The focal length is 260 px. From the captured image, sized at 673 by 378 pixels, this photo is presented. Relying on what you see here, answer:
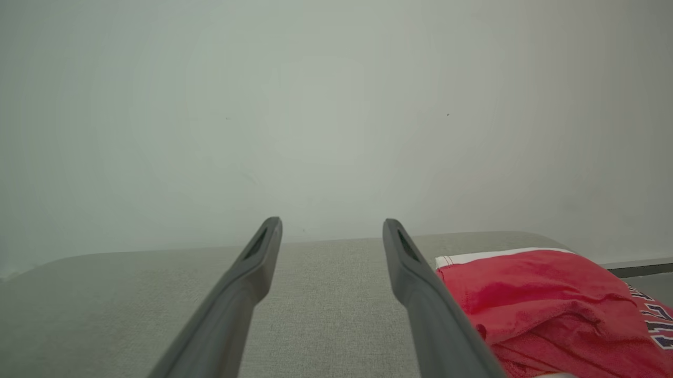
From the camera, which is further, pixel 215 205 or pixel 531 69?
pixel 215 205

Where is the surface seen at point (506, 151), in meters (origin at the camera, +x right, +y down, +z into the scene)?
(0.387, -0.098, 0.579)

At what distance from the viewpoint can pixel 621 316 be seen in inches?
7.77

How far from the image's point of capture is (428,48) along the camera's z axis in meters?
0.52

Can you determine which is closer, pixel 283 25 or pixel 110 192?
pixel 283 25

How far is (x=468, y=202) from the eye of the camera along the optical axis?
628 mm

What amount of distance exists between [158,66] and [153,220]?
1.381 feet

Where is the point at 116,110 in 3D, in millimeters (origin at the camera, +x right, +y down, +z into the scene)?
(-561, -219, 648)

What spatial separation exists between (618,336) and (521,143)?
19.59 inches

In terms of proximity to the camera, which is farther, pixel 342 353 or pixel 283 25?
pixel 283 25

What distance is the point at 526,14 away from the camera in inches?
18.74

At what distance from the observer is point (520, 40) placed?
494 millimetres

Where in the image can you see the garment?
(551, 300)

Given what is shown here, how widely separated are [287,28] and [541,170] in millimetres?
643

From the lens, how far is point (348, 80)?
55.9 centimetres

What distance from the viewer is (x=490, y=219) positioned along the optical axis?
63.4 cm

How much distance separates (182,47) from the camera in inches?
22.81

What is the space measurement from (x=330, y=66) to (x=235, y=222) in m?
0.47
